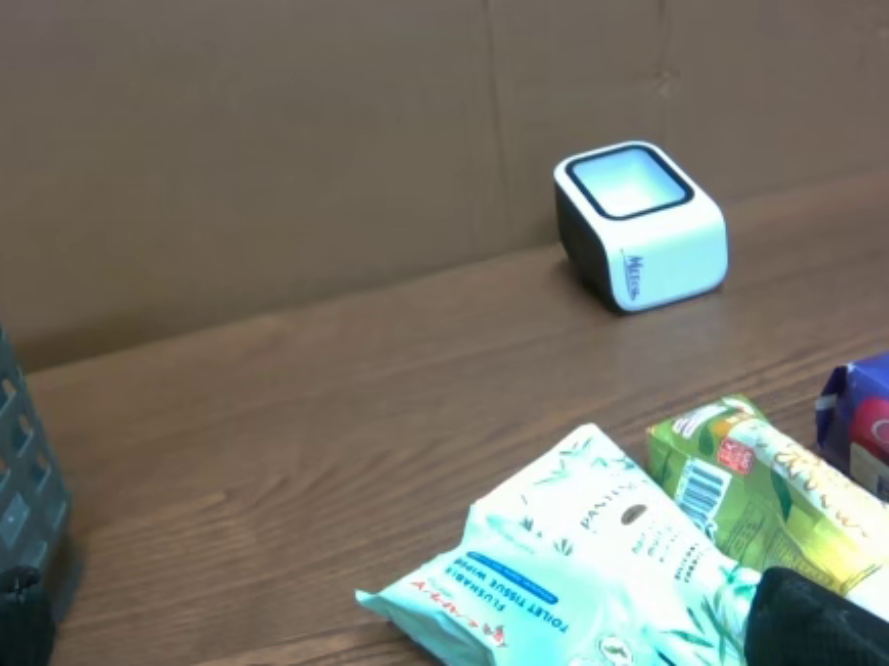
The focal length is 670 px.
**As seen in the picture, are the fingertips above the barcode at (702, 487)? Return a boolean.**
False.

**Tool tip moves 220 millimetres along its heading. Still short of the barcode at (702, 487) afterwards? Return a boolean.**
False

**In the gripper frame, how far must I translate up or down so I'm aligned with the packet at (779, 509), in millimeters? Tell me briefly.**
The gripper should go 88 millimetres down.

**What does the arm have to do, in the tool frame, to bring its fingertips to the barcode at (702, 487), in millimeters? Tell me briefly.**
Go 137 millimetres right, 101 millimetres down and 167 millimetres forward.

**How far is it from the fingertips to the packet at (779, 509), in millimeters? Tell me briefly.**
220 millimetres, roughly.

